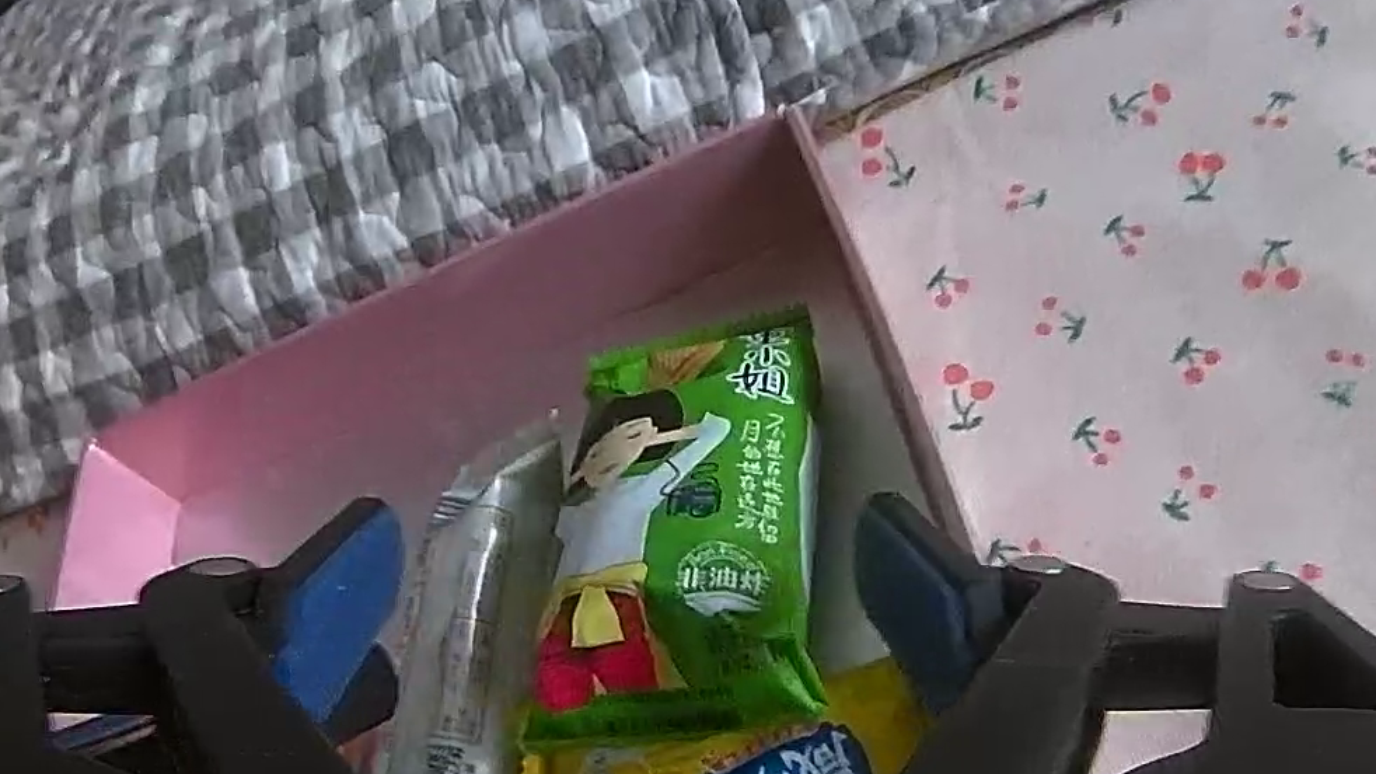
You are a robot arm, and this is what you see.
Prompt: Can you tell me which is farther away, the green snack packet at pixel (685, 525) or the pink box at pixel (390, 393)? Reply in plain English.
Response: That would be the pink box.

Prompt: I'm about to grab the green snack packet at pixel (685, 525). How wide is it in centimeters? Reply in plain English.
Response: 4.7 cm or so.

Prompt: Estimate depth: the yellow packet at pixel (834, 759). Give it in centimeters. Reply in plain English.
Response: Looks like 17.6 cm.

